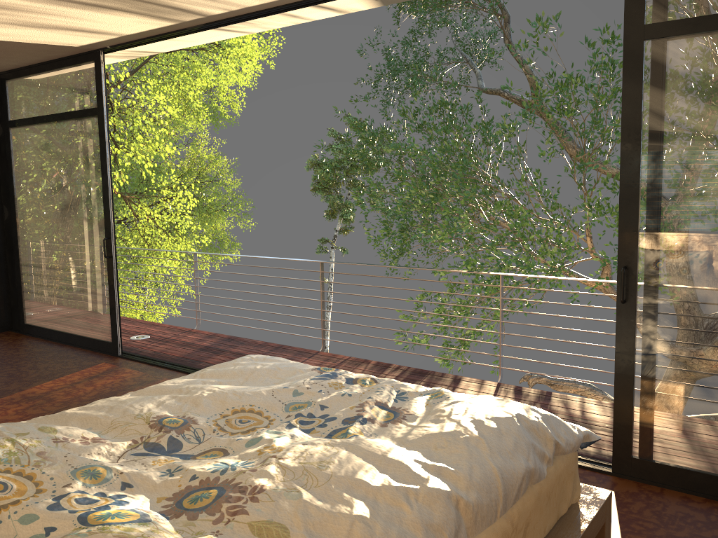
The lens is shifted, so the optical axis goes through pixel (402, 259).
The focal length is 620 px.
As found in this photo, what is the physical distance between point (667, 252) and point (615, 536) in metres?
1.19

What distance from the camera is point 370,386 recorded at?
95.8 inches

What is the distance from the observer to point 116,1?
10.6 ft

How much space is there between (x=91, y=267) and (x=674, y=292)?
4.61 metres

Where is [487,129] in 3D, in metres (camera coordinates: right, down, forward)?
(1.33, -2.03, 9.64)

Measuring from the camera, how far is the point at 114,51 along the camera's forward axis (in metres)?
4.92

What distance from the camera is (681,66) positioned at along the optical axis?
2601 millimetres

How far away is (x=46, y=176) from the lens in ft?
18.2

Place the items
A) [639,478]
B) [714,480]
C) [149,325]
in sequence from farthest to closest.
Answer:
1. [149,325]
2. [639,478]
3. [714,480]

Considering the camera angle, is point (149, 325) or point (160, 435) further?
point (149, 325)

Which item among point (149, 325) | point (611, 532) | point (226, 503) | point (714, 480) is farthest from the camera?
point (149, 325)

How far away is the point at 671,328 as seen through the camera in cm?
272

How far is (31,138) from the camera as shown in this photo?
5.62 meters

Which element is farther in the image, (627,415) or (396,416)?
(627,415)

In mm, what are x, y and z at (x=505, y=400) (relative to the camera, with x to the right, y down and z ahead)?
(365, 501, 2206)

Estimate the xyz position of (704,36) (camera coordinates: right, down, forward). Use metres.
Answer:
(1.24, -0.92, 2.55)

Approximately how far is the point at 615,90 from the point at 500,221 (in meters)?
5.02

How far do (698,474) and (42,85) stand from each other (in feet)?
18.9

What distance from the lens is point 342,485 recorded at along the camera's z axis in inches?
60.6

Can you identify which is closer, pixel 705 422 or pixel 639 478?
pixel 705 422

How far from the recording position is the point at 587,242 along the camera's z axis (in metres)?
8.94

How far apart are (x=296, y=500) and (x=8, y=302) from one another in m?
5.99

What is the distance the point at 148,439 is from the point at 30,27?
305cm
